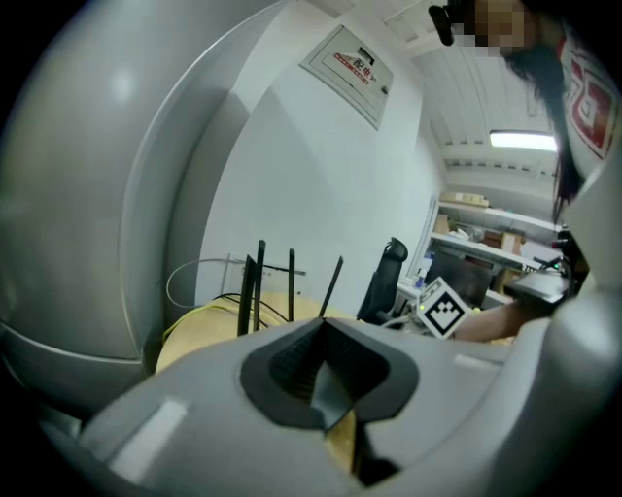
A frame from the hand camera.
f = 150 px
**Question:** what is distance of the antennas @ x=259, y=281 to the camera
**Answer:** ~20.4 cm

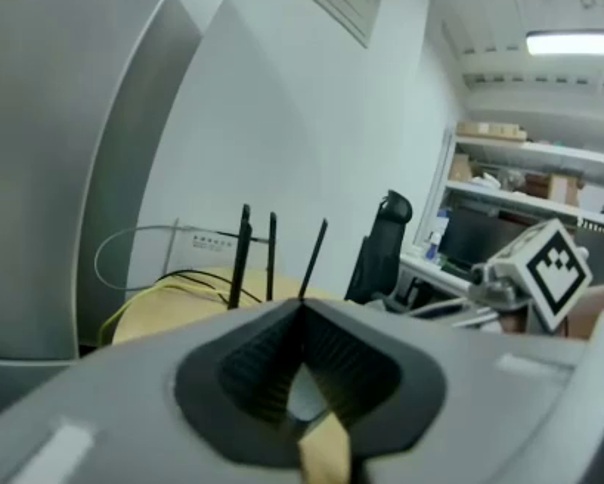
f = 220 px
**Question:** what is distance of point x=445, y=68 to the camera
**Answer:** ~139.4 cm

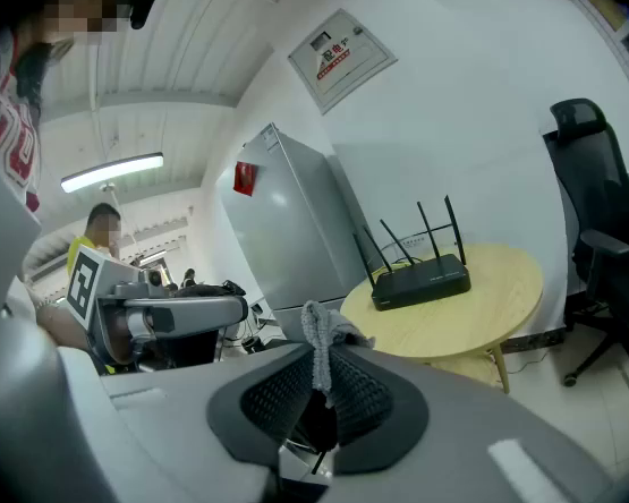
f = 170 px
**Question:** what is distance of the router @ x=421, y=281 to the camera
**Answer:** ~37.7 cm

